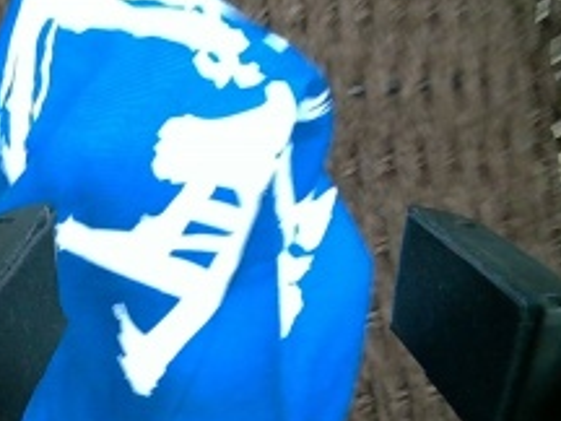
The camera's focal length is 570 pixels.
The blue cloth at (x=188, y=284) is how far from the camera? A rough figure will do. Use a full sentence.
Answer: Seen from the camera, the blue cloth at (x=188, y=284) lies at a depth of 115 mm.
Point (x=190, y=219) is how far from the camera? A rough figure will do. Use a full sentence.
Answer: Seen from the camera, point (x=190, y=219) lies at a depth of 115 mm.
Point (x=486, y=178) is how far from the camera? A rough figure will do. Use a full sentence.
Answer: Seen from the camera, point (x=486, y=178) lies at a depth of 201 mm.
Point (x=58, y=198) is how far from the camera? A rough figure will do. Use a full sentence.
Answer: Seen from the camera, point (x=58, y=198) lies at a depth of 115 mm.
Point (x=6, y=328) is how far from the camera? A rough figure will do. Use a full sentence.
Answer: Seen from the camera, point (x=6, y=328) lies at a depth of 70 mm.
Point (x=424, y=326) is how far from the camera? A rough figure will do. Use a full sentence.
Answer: Seen from the camera, point (x=424, y=326) lies at a depth of 101 mm.
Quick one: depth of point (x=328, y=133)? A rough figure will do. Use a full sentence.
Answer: Point (x=328, y=133) appears at a camera distance of 145 mm.
